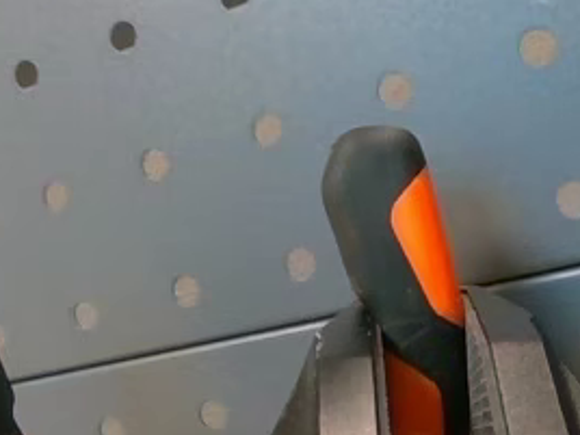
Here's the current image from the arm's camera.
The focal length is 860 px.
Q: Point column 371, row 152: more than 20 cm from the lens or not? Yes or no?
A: No
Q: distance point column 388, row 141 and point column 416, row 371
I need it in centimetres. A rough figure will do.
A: ~3 cm
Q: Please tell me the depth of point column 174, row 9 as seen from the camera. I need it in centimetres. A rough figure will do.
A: ~16 cm
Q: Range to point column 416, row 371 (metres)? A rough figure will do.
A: ~0.11 m
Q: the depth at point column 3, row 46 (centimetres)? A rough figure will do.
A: ~18 cm
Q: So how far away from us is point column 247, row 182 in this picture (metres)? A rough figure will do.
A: ~0.15 m
